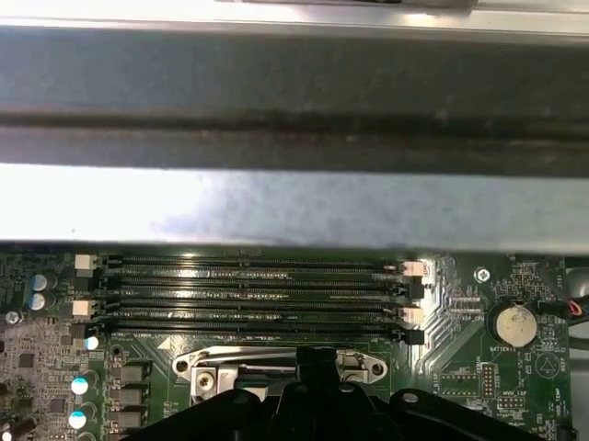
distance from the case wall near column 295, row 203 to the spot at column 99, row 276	16.3cm
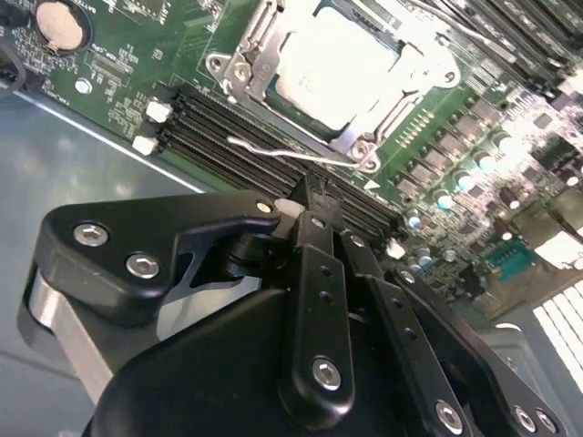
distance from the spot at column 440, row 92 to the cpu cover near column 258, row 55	8.7cm
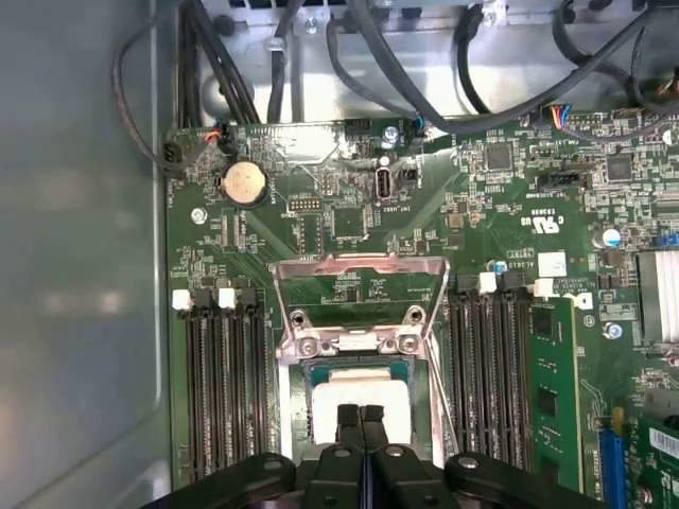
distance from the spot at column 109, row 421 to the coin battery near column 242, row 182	11.3cm
